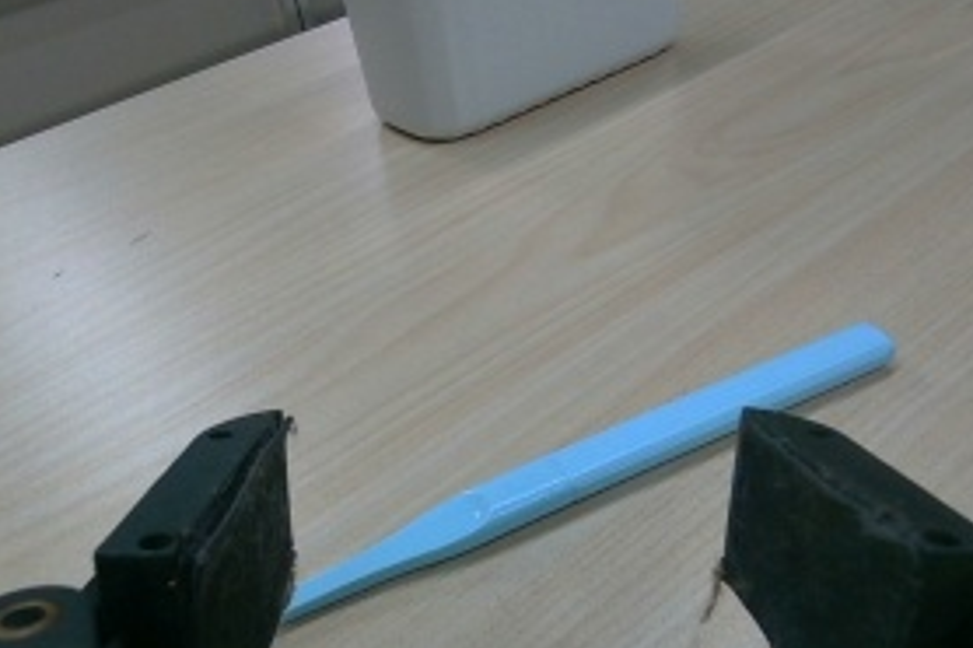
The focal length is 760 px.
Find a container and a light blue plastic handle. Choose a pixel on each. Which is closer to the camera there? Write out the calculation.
Container: at (474, 50), depth ≈ 29.0 cm
Light blue plastic handle: at (656, 436), depth ≈ 16.4 cm
Comparison: 16.4 < 29.0
Closer to the camera: light blue plastic handle
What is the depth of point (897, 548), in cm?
6.9
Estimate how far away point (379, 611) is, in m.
0.150
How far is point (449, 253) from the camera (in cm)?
24.9
